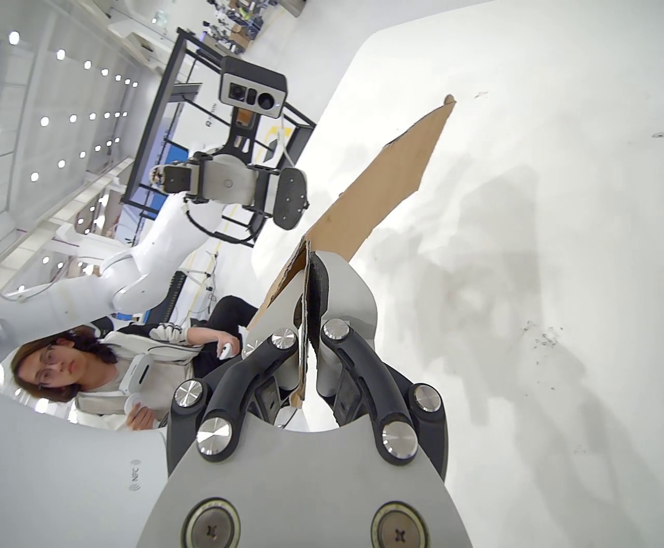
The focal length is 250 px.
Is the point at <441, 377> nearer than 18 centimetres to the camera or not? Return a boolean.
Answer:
False
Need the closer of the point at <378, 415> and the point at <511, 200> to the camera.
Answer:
The point at <378, 415>.
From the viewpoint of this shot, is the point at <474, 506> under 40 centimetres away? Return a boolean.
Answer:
True
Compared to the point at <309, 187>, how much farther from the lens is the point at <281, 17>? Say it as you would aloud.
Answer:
Three hundred twenty-three centimetres.
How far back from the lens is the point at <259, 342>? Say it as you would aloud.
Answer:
Nine centimetres.
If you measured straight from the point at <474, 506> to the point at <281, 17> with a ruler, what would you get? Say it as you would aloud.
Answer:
Five hundred fifty-nine centimetres.
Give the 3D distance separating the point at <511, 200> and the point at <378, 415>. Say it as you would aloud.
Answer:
Twenty-five centimetres.
